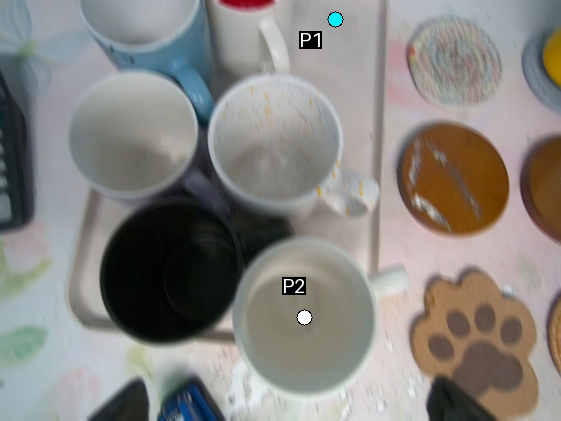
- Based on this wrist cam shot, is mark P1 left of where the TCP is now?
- No.
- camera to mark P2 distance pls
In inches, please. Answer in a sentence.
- The distance from the camera to mark P2 is 9.9 inches.
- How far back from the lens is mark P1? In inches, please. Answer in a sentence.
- The range from the camera to mark P1 is 12.9 inches.
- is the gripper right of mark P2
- No.
